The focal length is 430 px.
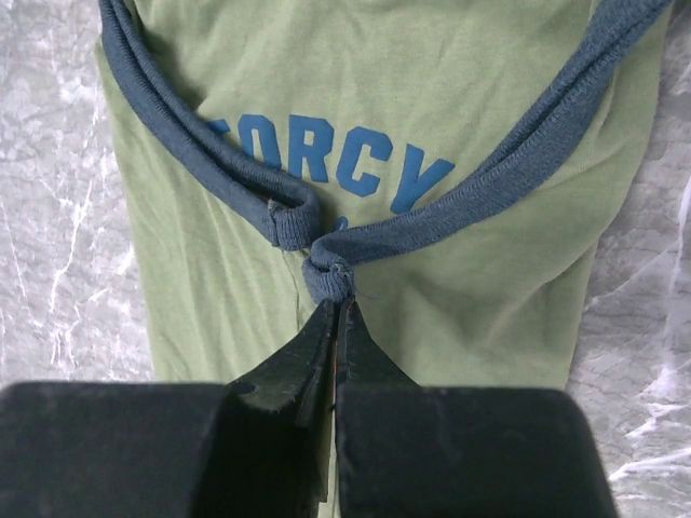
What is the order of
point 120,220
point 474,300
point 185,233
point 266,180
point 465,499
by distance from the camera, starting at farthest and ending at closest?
1. point 120,220
2. point 185,233
3. point 266,180
4. point 474,300
5. point 465,499

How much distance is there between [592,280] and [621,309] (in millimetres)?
14

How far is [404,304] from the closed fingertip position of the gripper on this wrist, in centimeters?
3.5

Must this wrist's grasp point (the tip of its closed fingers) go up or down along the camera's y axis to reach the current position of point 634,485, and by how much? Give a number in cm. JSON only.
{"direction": "down", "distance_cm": 7.1}

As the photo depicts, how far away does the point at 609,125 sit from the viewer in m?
0.126

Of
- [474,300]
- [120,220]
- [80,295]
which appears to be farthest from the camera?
[80,295]

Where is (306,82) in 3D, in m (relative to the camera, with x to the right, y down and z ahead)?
(-0.019, -0.068, 0.166)

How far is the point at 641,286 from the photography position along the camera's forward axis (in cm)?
14.2

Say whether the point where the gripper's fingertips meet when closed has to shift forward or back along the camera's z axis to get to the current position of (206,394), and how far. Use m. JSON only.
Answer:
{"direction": "back", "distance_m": 0.116}

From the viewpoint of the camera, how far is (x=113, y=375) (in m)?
0.310

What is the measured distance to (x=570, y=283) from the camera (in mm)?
147

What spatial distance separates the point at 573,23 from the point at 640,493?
17.3 centimetres

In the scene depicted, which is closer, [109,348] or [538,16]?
[538,16]

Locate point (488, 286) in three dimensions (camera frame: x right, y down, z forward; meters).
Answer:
(0.049, 0.011, 0.156)

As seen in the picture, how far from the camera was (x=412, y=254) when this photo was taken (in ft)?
0.543

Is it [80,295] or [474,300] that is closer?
[474,300]

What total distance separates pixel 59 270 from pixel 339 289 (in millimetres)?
255

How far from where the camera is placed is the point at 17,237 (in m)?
0.313

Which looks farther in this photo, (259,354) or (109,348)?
(109,348)

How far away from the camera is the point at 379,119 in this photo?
0.524 ft

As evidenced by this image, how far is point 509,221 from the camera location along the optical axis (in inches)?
5.79

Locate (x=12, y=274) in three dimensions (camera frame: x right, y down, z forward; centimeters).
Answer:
(-27.2, 1.4, 33.4)

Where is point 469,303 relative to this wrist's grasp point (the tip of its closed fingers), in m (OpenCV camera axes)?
(0.049, -0.001, 0.012)

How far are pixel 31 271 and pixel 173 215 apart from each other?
0.190 meters

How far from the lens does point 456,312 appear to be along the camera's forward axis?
0.165 m

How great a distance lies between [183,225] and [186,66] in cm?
7.3

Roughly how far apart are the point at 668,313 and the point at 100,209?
0.952 ft
